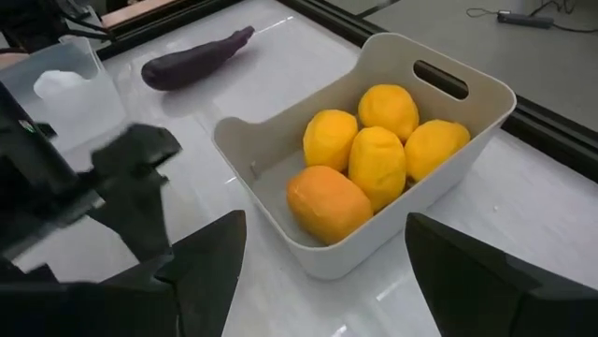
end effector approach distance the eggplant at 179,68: 12.2 in
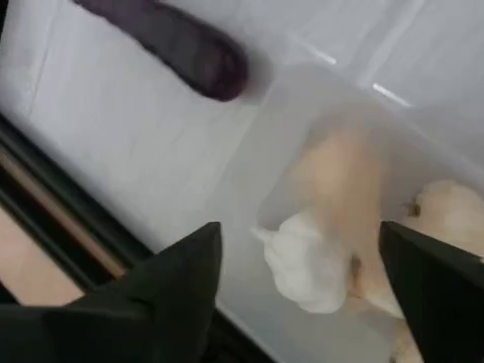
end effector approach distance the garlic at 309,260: 1.7 in
